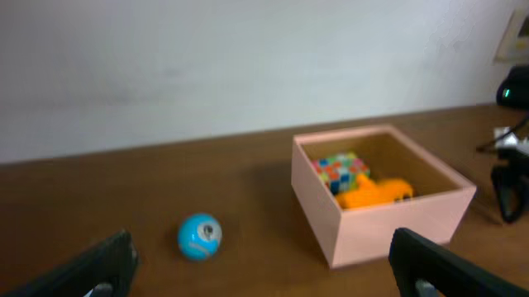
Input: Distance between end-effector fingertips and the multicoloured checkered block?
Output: ~0.373 m
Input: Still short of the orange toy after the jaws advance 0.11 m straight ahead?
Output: Yes
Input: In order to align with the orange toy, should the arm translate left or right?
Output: Right
